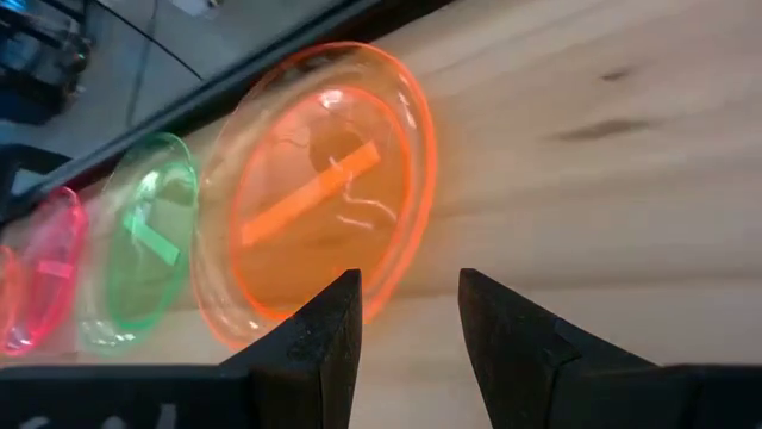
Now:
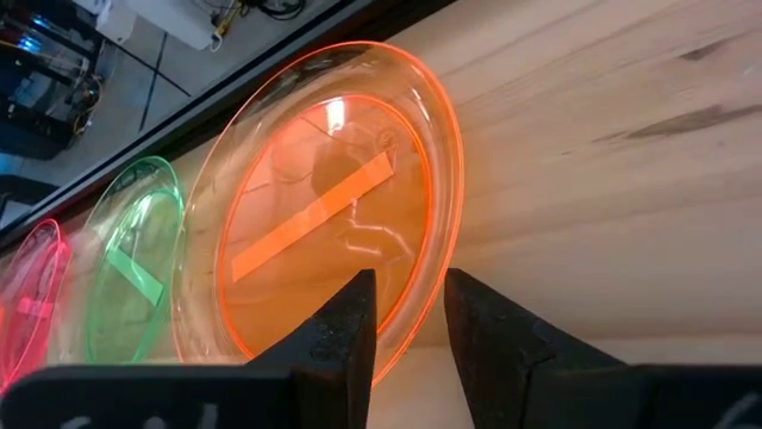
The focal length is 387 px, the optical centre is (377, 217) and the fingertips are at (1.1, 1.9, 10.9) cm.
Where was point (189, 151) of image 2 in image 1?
[200, 129]
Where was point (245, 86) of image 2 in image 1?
[251, 76]
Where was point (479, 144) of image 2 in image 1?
[451, 136]
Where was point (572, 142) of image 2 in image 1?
[524, 140]
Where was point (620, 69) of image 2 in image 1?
[565, 82]
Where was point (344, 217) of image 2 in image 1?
[340, 193]
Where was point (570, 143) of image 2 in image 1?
[523, 140]
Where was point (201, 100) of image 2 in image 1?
[210, 86]
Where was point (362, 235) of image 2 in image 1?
[356, 209]
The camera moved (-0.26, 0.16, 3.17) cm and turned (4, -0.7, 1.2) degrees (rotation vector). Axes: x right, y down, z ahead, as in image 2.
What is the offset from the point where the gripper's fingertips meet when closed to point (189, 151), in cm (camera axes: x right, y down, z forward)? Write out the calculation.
Match in image 1: (200, 129)
Lens distortion: small
With the camera's turn undone = (200, 129) rotated by (-4, 0.7, -1.2) degrees = (206, 161)
Disparity in x = 206 - 189 = 17 px
Pixels from centre = 206 - 377 = -171 px
Depth = (focal length * move right - pixels from centre * move ahead) / disparity = (387 * (-0.26) - (-171) * 3.17) / 17 = (-100.62 - (-542.07)) / 17 = 441.45 / 17 = 26.0 cm
Right of the camera = (x - centre x) * depth / focal length = (189 - 377) * 26.0 / 387 = -12.6 cm
Down from the camera = (y - centre y) * depth / focal length = (151 - 217) * 26.0 / 387 = -4.4 cm
From the fingertips = (right, down, depth) - fingertips = (-12.6, -4.4, 26.0) - (1.1, 1.9, 10.9) = (-13.7, -6.3, 15.1) cm
Is that point where the fingertips would close? no
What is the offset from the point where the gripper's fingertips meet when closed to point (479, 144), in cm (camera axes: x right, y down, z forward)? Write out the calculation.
Match in image 1: (451, 136)
Lens distortion: small
With the camera's turn undone = (451, 136) rotated by (-4, 0.7, -1.2) degrees = (454, 162)
Disparity in x = 454 - 479 = -25 px
Pixels from centre = 454 - 377 = 77 px
Depth = (focal length * move right - pixels from centre * move ahead) / disparity = (387 * (-0.26) - 77 * 3.17) / (-25) = (-100.62 - 244.09) / (-25) = -344.71 / (-25) = 13.8 cm
Right of the camera = (x - centre x) * depth / focal length = (479 - 377) * 13.8 / 387 = 3.6 cm
Down from the camera = (y - centre y) * depth / focal length = (144 - 217) * 13.8 / 387 = -2.6 cm
From the fingertips = (right, down, depth) - fingertips = (3.6, -2.6, 13.8) - (1.1, 1.9, 10.9) = (2.5, -4.5, 2.9) cm
Is that point where the fingertips would close? no
